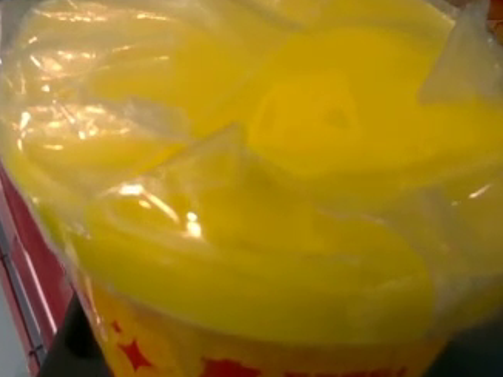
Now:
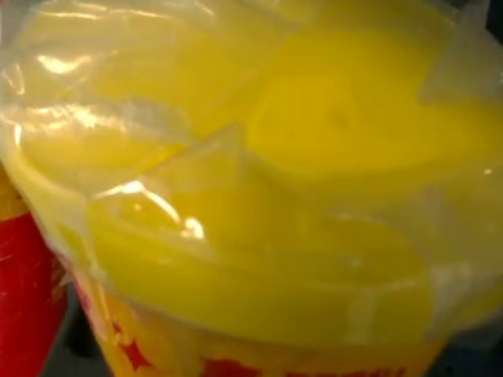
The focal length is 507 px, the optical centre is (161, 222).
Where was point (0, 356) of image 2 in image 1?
hidden
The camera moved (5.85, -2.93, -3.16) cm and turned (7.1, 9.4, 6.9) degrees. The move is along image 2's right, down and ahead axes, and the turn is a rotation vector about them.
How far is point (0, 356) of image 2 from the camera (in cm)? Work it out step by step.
Match in image 1: hidden, so can't triangulate
Depth by eye ≈ 25.7 cm
